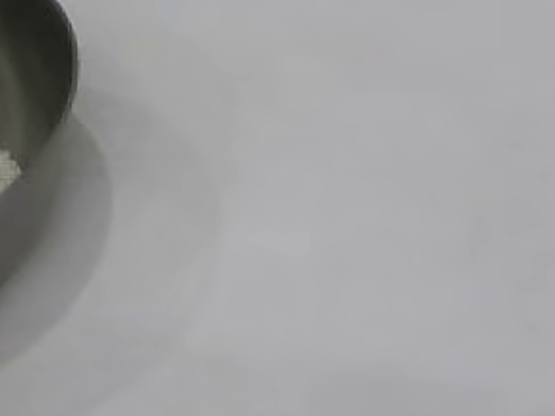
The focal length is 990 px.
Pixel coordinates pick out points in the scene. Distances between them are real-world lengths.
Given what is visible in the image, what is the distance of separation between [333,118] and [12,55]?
0.16 metres

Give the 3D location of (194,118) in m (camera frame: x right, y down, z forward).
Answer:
(-0.042, -0.045, 0.499)

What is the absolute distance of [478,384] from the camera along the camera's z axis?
391 mm

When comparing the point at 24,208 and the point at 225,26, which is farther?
the point at 225,26

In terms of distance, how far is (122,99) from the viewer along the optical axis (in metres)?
0.51

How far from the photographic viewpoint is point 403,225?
448mm

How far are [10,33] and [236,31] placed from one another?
13.3 centimetres

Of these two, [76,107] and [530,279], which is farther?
[76,107]

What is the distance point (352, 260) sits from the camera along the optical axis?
17.12 inches

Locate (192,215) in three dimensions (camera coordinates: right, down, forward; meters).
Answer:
(-0.039, 0.004, 0.454)

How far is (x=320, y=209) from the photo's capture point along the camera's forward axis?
45.6 centimetres

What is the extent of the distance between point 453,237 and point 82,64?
22.1 centimetres

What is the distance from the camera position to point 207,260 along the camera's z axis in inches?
17.18

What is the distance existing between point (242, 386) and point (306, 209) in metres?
0.10

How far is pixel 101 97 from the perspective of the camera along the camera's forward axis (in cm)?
51.1

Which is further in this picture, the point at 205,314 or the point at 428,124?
the point at 428,124

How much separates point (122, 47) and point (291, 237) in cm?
16.4

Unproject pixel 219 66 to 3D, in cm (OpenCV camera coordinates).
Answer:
(-3.1, -7.4, 52.6)

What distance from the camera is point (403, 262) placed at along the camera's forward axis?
0.43m

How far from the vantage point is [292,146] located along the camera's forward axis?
48.4cm
